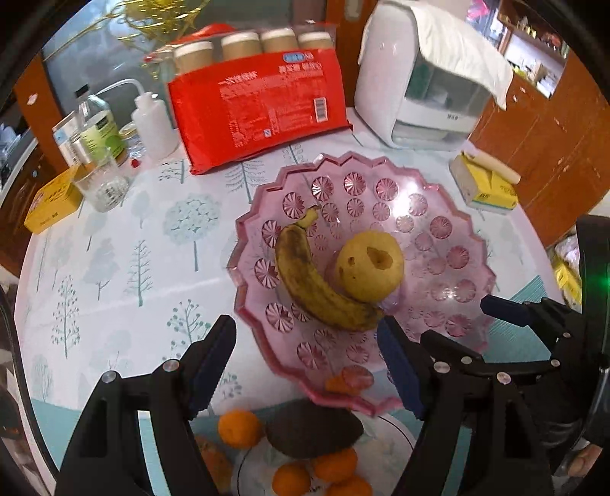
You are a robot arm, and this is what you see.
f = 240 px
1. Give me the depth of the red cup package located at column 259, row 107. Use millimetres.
277 mm
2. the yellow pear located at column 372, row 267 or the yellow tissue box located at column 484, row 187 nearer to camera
the yellow pear
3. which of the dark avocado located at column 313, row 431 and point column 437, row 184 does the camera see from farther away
point column 437, row 184
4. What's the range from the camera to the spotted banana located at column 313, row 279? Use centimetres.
20.1 cm
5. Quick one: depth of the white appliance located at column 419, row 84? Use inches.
10.1 in
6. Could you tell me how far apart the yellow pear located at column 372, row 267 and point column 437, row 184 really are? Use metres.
0.157 m
